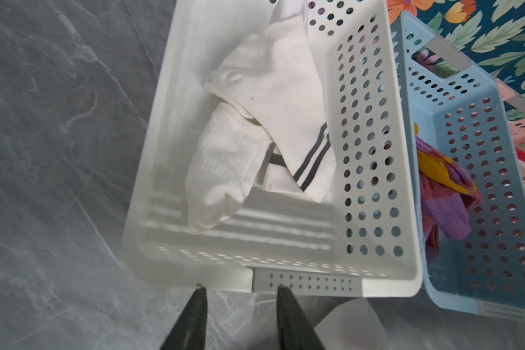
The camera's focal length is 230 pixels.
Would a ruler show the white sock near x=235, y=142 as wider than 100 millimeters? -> no
